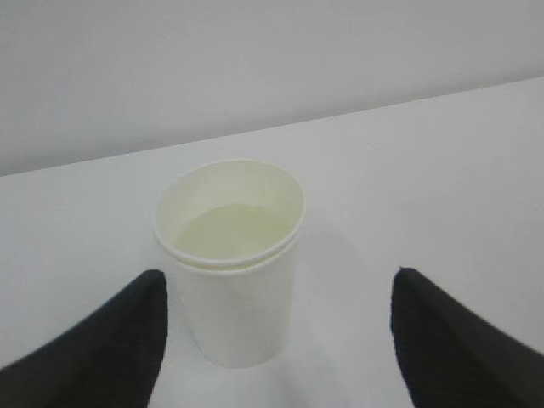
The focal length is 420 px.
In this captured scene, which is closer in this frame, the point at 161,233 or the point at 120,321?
the point at 120,321

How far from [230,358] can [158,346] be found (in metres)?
0.104

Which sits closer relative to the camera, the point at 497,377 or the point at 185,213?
the point at 497,377

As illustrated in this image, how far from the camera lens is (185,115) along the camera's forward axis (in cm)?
41.9

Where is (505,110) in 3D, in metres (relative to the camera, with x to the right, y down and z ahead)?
(0.254, -0.086, 0.459)

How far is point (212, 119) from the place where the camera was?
1.417ft

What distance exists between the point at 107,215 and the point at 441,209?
25.6 cm

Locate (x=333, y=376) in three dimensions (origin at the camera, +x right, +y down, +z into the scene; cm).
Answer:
(3.1, 9.3, 21.1)

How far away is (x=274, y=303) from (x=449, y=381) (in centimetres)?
10.9

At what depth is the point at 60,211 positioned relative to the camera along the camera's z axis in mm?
331

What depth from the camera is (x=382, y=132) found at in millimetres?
427

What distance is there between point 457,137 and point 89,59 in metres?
0.346

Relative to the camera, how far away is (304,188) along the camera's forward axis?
347 mm

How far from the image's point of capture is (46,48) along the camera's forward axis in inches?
13.35

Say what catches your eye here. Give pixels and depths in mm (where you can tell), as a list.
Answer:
- water [226, 231]
- paper cup [231, 260]: 159 mm

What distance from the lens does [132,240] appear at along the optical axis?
300 mm

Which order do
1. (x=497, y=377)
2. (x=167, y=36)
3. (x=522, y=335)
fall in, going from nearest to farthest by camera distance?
1. (x=497, y=377)
2. (x=522, y=335)
3. (x=167, y=36)

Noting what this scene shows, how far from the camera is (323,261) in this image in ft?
0.910
